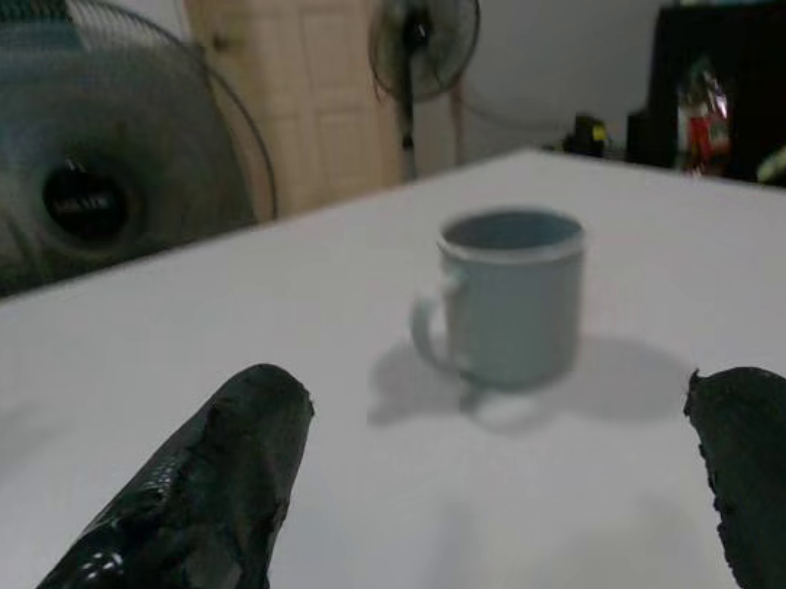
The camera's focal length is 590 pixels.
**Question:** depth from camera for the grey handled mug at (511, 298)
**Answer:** 303 millimetres.

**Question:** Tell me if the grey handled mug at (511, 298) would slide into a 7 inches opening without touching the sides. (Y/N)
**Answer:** Y.

